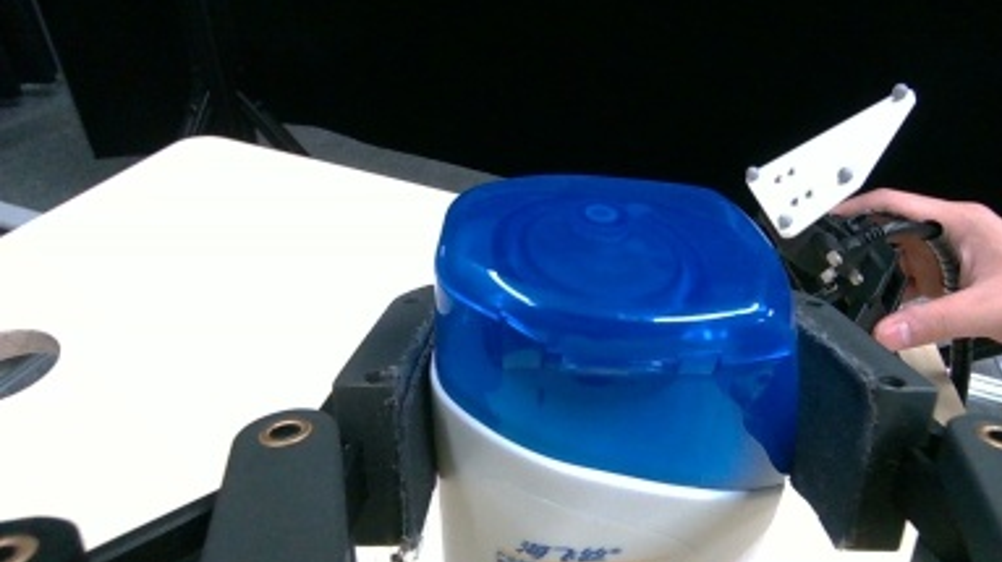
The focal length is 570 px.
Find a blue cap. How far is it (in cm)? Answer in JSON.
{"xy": [618, 333], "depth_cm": 6.7}
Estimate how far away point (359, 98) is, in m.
1.296
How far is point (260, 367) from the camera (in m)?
0.293
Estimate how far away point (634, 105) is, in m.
1.092
